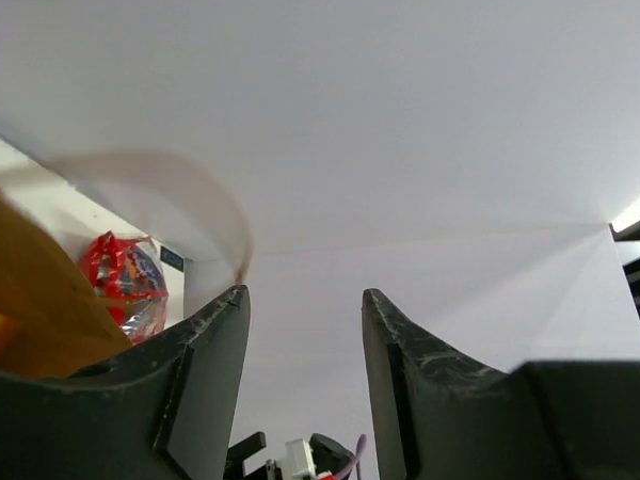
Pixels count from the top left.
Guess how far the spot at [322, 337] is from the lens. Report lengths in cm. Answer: approx. 93.1cm
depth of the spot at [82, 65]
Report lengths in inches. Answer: approx. 16.1in
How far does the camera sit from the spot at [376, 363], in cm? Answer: approx. 11.2cm
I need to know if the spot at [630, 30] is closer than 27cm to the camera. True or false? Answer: false
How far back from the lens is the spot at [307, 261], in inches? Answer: approx. 38.8in
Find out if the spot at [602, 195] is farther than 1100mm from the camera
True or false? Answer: false
